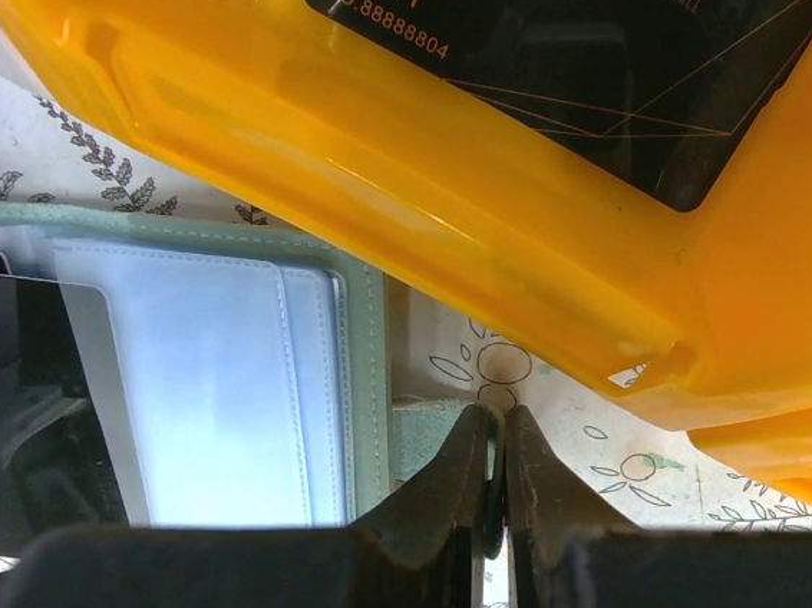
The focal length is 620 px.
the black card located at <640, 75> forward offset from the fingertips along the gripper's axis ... 0.031 metres
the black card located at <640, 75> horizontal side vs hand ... right
